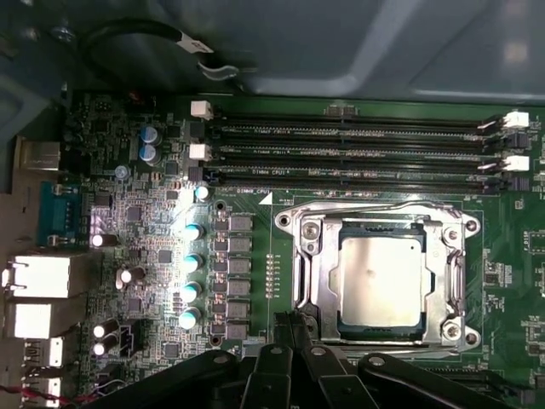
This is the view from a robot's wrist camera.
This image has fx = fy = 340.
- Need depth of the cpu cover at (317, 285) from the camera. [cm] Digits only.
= 16.1
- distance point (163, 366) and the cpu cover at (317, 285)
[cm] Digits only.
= 8.5
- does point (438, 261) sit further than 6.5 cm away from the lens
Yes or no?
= yes
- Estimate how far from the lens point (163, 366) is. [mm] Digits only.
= 164
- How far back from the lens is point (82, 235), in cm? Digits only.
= 16.7
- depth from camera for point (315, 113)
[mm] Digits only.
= 170
